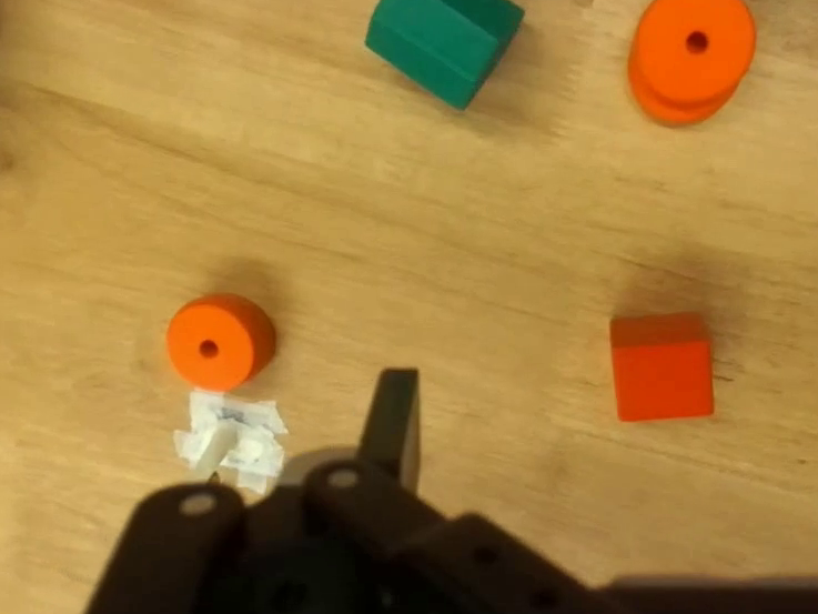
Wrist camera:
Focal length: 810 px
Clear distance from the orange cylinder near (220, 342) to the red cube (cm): 13.0
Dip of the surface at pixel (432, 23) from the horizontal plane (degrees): 9
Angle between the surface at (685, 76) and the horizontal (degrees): 2
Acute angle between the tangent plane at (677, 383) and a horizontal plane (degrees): 1
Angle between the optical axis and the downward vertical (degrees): 21
